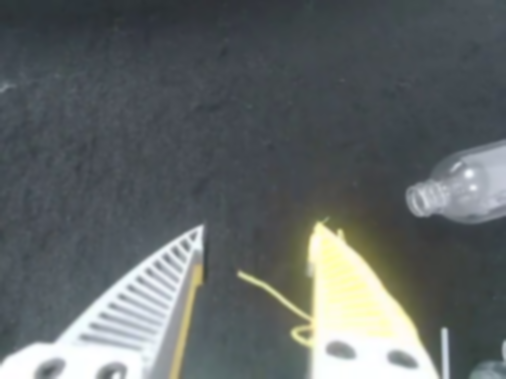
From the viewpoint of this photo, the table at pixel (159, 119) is 25.3cm away.
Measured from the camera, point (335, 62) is 26.8cm away.
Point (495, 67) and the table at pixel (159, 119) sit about 25.0cm from each other.
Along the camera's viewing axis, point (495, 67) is 26.7cm out.
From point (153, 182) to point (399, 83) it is 18.8cm.
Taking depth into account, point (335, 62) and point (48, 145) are 21.3cm apart.
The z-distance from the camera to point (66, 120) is 25.3cm.
